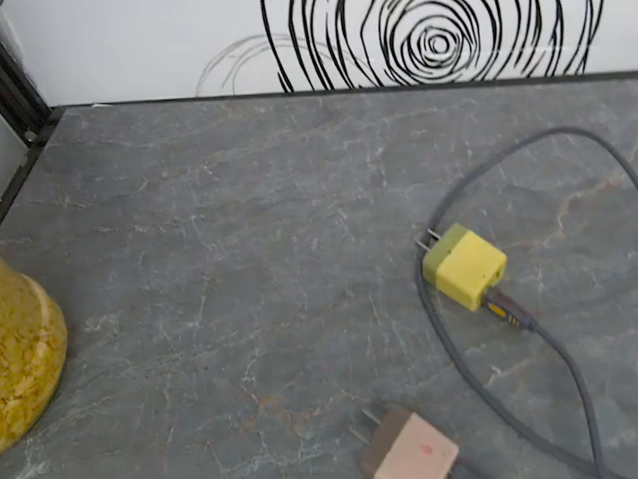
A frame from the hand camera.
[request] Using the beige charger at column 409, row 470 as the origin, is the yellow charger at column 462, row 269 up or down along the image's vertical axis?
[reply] up
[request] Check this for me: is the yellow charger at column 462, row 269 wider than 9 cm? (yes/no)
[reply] no
